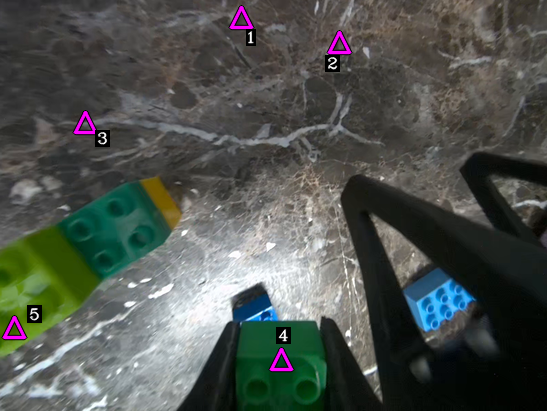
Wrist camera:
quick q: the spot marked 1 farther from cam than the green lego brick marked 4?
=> yes
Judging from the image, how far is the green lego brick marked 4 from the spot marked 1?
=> 188mm
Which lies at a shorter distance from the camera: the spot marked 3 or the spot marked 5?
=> the spot marked 5
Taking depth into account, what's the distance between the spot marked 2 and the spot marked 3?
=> 187mm
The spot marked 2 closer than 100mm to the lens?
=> no
